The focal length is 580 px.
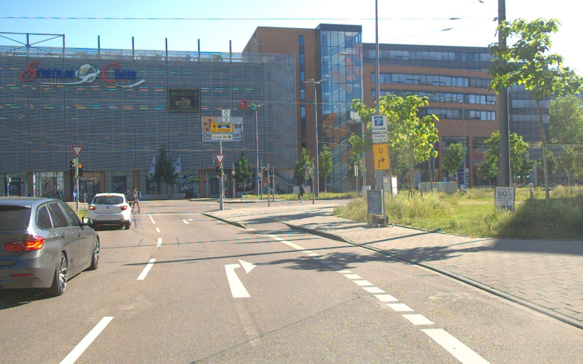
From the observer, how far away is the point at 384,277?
998 cm

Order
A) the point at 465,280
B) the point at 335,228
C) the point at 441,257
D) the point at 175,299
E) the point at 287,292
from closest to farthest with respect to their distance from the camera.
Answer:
the point at 175,299 < the point at 287,292 < the point at 465,280 < the point at 441,257 < the point at 335,228

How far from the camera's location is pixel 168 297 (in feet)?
26.9

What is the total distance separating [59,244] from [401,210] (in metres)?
16.8

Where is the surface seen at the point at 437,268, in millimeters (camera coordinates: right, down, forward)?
(2779, 1565, 10910)

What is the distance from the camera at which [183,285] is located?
30.2 feet

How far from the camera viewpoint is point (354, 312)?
705cm

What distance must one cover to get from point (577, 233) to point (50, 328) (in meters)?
13.0

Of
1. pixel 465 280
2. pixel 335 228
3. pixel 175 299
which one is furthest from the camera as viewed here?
pixel 335 228

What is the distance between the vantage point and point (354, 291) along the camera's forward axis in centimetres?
858

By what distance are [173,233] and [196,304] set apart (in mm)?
13394

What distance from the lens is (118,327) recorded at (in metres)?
6.41

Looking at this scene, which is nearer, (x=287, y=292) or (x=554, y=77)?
(x=287, y=292)

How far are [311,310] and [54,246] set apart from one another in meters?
3.59

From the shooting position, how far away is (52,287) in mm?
7688

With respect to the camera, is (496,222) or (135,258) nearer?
(135,258)

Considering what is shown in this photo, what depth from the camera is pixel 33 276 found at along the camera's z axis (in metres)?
7.24

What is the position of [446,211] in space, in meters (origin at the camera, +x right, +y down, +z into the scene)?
(6.60, 1.19, 24.46)

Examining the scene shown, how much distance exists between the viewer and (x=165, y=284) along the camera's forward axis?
9.42 metres

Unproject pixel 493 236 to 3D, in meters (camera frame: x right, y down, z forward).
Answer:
(5.45, 1.41, 15.49)

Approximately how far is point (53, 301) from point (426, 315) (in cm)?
498

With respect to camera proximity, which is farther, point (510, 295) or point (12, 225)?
point (510, 295)

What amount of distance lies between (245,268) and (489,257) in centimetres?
491
